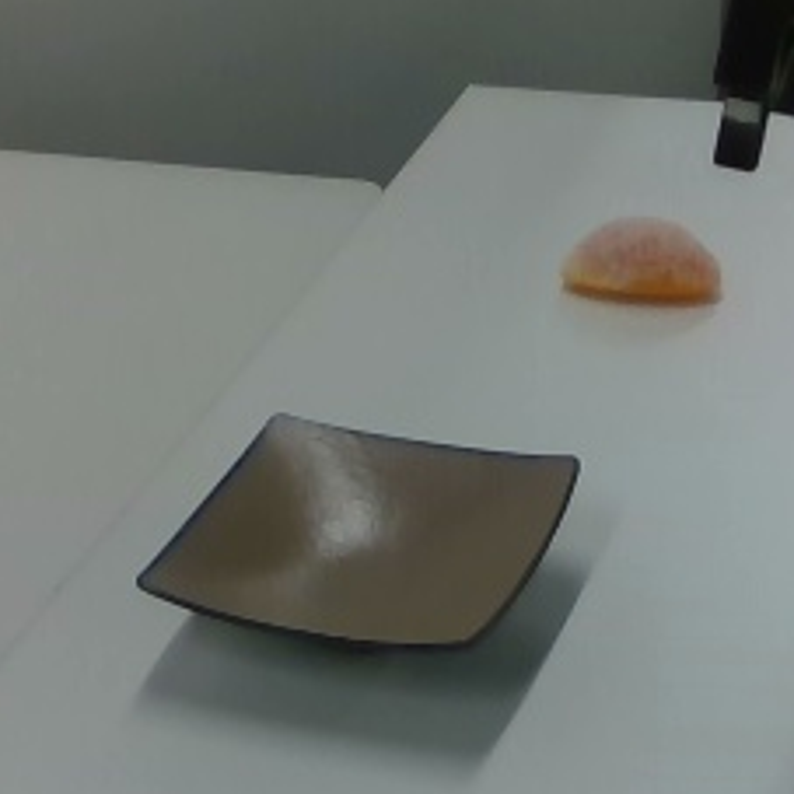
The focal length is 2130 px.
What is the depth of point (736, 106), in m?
1.02
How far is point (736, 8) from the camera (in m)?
0.98
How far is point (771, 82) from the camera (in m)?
0.99
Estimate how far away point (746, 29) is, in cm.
98.2
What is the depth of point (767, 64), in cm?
98.4
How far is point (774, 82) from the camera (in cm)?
100.6
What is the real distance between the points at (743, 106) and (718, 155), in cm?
3.1
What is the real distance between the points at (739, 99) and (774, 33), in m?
0.04
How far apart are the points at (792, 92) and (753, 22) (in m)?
0.13
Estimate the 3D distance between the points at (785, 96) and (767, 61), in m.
0.13
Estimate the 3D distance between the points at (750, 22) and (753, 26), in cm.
0.2
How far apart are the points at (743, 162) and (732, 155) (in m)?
0.006
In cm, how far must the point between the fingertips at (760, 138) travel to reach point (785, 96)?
4.5
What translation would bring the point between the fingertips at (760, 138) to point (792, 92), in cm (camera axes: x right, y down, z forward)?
2.1, -3.0, 2.7
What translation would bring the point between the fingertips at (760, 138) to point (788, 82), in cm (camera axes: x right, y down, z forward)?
1.9, -3.5, 2.5
